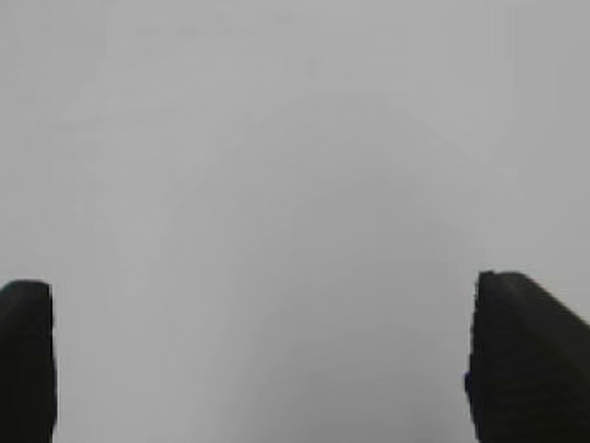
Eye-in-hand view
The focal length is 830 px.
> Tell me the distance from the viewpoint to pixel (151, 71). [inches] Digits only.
17.6
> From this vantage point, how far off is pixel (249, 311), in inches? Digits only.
14.7
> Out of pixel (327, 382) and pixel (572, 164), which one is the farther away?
pixel (572, 164)
